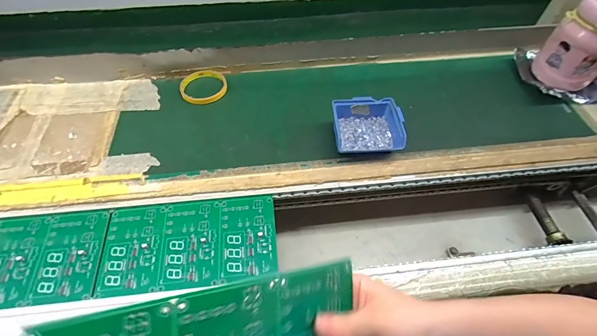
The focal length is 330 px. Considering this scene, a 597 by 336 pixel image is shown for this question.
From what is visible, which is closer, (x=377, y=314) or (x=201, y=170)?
(x=377, y=314)

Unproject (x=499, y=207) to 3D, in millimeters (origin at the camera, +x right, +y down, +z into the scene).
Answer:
(358, 70, 583)

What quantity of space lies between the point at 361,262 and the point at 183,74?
0.47 meters

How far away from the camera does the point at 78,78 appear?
0.61 metres

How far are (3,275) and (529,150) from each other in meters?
0.76

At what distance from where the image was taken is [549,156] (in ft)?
1.68

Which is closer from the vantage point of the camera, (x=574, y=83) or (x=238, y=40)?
(x=574, y=83)

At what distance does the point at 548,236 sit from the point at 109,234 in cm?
66.0

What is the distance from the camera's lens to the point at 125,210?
0.47 meters

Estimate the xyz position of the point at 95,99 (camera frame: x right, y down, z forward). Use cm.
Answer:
(-36.6, -12.5, 59.2)

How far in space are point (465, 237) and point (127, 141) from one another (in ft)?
1.92

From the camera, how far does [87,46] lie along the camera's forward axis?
1.94m

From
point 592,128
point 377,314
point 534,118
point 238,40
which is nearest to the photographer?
point 377,314

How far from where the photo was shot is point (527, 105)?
1.953 ft

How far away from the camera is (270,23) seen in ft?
5.76

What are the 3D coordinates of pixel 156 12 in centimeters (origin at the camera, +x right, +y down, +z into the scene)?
(-78.5, -85.7, 181.0)

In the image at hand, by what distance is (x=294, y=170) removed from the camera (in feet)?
1.63

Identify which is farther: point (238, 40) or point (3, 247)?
point (238, 40)

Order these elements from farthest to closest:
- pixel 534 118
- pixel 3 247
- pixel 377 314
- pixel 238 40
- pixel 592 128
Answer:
1. pixel 238 40
2. pixel 534 118
3. pixel 592 128
4. pixel 3 247
5. pixel 377 314

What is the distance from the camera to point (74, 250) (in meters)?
0.44

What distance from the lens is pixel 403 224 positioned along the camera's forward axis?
1.875 ft

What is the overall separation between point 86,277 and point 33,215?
0.13 meters

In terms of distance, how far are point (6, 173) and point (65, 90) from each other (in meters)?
0.19
